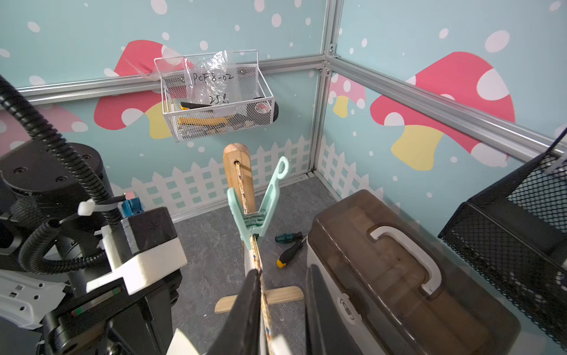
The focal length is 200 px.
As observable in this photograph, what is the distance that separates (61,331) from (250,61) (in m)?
0.547

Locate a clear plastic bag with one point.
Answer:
(211, 80)

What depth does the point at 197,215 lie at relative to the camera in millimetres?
702

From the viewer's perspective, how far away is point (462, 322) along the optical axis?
0.299 metres

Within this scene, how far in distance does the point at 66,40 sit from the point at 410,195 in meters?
0.828

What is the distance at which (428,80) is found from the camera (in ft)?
1.335

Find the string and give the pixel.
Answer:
(241,190)

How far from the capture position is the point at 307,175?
2.879 ft

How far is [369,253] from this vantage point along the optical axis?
37.8 cm

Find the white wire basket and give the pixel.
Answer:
[249, 80]

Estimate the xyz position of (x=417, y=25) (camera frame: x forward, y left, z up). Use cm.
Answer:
(40.1, -28.1, 27.6)

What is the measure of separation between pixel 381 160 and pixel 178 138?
1.762 ft

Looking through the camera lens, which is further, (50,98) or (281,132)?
(281,132)

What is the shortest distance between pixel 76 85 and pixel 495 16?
0.780 meters

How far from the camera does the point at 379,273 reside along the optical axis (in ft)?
1.151

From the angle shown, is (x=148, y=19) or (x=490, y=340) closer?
(x=490, y=340)

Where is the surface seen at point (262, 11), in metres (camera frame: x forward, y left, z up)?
(0.507, 0.043, 0.381)

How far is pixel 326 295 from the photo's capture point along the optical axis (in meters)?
0.067

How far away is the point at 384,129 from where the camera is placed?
0.532 m

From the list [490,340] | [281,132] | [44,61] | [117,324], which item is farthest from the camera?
[281,132]
